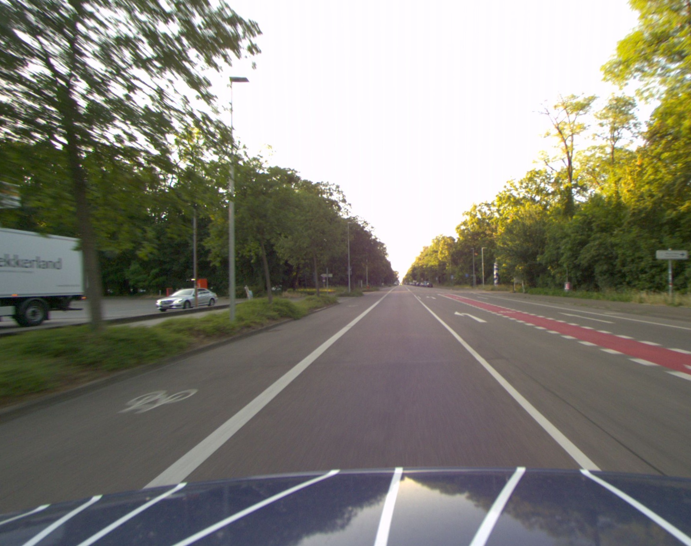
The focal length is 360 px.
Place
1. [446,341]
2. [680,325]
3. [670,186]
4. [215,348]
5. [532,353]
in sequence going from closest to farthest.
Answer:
[532,353] → [446,341] → [215,348] → [680,325] → [670,186]

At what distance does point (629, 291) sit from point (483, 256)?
4363 centimetres

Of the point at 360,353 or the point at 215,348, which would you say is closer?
the point at 360,353

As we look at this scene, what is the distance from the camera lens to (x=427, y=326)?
1245cm

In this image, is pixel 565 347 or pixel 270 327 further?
pixel 270 327

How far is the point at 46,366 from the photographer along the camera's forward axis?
6723 millimetres

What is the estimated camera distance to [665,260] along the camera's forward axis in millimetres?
19972

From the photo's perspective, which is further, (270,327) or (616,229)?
(616,229)

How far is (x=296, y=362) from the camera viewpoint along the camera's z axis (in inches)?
314

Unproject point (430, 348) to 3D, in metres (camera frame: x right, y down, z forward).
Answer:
(2.11, 1.83, 8.41)

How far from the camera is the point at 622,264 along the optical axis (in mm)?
23193

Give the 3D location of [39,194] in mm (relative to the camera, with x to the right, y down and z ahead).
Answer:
(-6058, -1568, 8464)

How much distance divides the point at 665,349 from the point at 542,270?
36.3 meters

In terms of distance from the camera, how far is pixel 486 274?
70.8 m

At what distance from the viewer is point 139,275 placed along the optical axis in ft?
157

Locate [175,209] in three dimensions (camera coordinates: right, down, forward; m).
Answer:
(-3.76, -1.44, 9.05)

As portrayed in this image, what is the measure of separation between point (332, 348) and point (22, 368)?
5.57 m

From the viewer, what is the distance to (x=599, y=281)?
86.3 ft

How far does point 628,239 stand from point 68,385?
31832 mm

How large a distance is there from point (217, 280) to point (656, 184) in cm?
4553

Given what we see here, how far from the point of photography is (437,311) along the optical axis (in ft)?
60.1

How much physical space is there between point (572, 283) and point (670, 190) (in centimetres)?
1185

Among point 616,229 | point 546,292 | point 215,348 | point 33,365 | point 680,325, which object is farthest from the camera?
point 546,292
